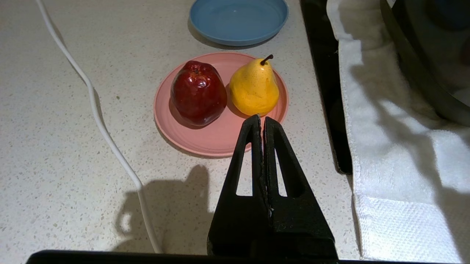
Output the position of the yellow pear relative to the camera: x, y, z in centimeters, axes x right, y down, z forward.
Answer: (2.5, -6.4, 31.2)
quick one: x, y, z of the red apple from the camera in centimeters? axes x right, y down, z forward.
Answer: (-4.5, -5.7, 29.6)
